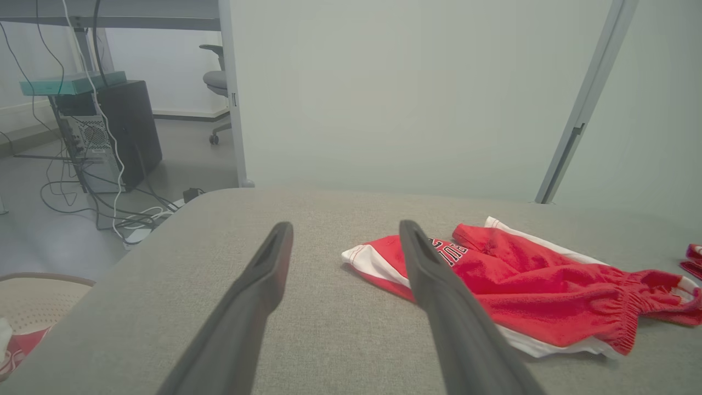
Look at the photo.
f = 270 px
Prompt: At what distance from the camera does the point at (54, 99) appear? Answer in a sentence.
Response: The point at (54, 99) sits 100.0 cm from the camera.

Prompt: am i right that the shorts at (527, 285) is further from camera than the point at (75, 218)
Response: no

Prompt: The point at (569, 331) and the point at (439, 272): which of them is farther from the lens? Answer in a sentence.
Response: Looking at the point at (569, 331) and the point at (439, 272), the one further back is the point at (569, 331).

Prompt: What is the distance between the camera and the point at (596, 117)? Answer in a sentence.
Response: The point at (596, 117) sits 75.9 cm from the camera.

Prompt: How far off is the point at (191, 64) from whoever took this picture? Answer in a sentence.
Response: The z-distance from the camera to the point at (191, 64) is 246.8 cm.

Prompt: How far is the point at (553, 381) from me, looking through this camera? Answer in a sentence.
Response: Judging by eye, the point at (553, 381) is 23.1 cm from the camera.

